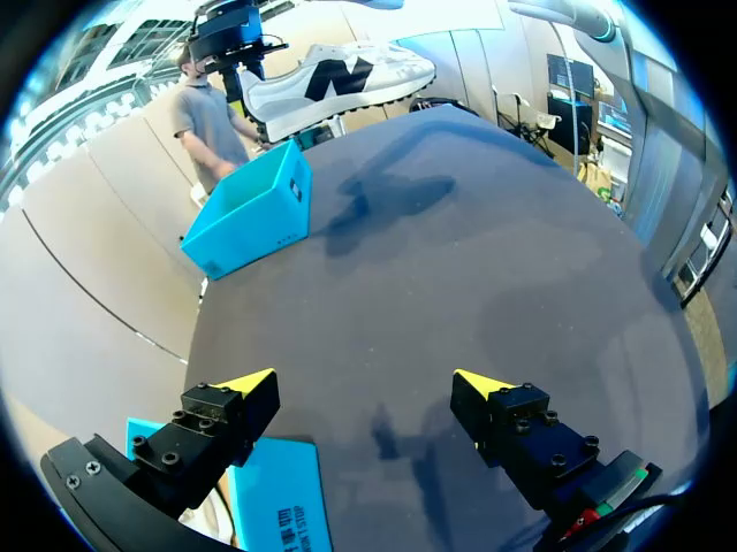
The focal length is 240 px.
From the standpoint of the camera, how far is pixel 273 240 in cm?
50.7

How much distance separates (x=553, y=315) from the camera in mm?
251

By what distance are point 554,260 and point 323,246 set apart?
422mm

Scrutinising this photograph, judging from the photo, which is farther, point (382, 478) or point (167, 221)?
point (167, 221)

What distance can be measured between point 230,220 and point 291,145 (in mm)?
325

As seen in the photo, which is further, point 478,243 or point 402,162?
point 402,162

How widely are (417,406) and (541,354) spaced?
0.166 metres

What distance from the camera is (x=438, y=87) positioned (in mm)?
1584

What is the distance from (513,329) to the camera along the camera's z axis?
10.43 inches

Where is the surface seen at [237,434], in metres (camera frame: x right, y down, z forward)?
(-0.043, 0.051, 0.062)

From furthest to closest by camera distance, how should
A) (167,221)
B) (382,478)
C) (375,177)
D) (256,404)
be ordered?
(167,221)
(375,177)
(382,478)
(256,404)

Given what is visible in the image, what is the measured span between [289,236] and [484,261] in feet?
1.284

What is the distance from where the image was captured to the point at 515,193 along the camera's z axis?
0.397 meters

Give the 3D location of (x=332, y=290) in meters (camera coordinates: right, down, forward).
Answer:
(-0.057, 0.014, 0.403)

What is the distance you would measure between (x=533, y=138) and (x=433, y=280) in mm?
2483

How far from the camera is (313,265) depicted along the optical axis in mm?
457

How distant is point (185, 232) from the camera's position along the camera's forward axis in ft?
5.888

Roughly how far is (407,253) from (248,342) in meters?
0.323

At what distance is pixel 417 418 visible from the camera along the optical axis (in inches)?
9.63

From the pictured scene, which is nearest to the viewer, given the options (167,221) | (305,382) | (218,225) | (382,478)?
(382,478)

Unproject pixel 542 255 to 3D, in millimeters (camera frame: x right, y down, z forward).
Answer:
(273, -40, 305)

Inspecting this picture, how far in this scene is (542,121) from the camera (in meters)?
1.284
